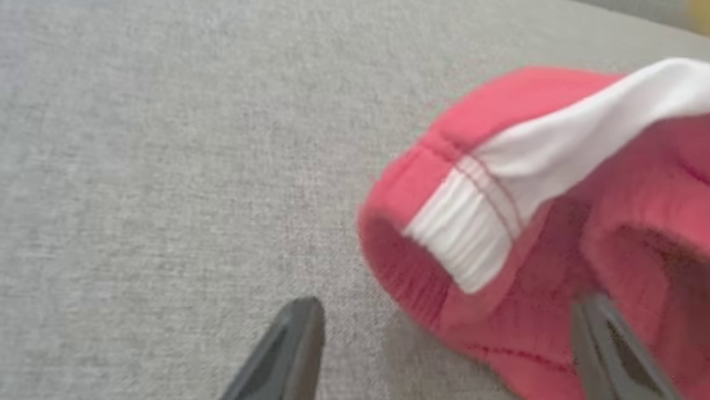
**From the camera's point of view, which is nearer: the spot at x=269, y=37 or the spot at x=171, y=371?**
The spot at x=171, y=371.

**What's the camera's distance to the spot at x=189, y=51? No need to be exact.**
22 cm.

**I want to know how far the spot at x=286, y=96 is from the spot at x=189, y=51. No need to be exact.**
4 cm.

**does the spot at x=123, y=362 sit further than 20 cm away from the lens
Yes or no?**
No.

